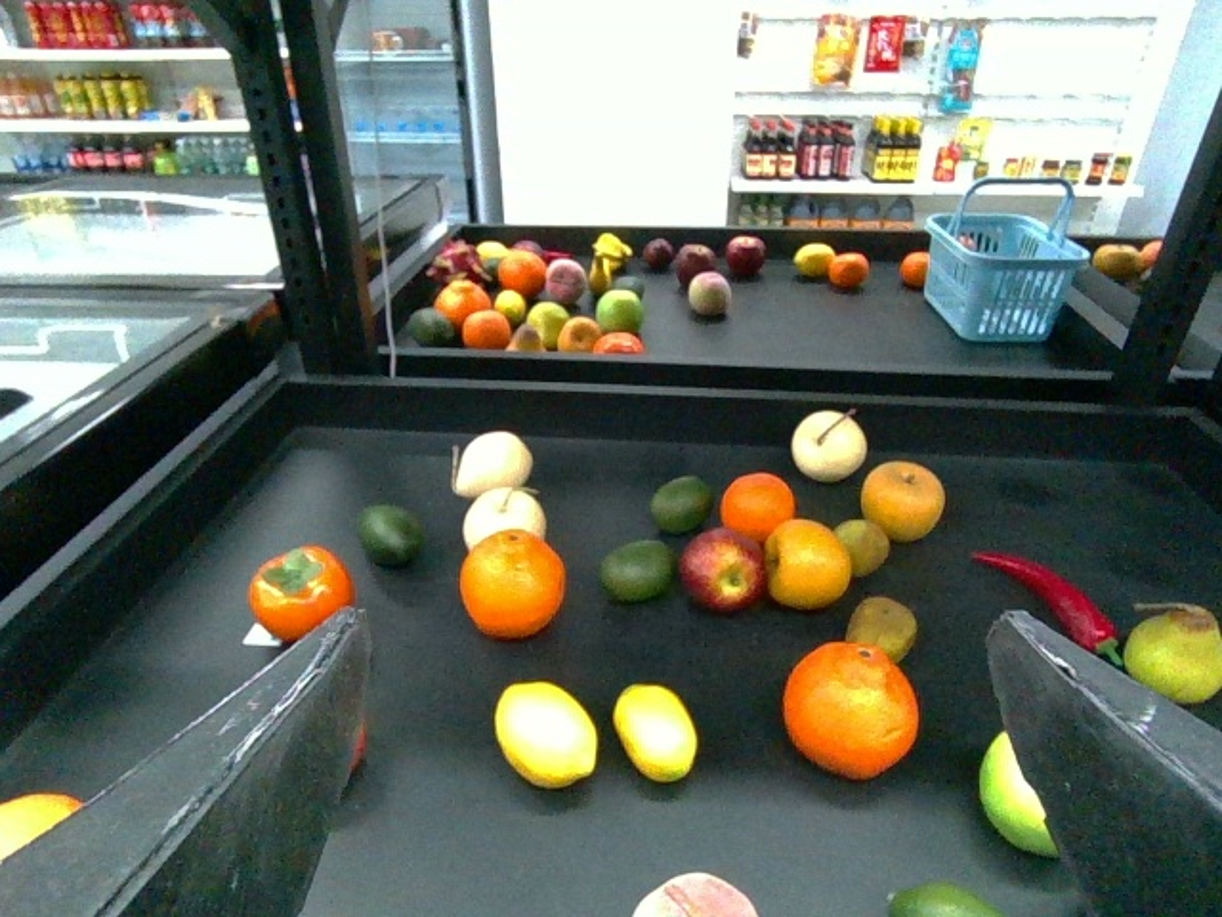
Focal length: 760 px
If the hand sits mid-frame, which side of it, right or left, has more room to spare because of the larger orange near [850, 709]?
left
If the photo is flipped horizontally, on which side of the plumper lemon near [548, 734] would the larger orange near [850, 709] appear: left or right?
left
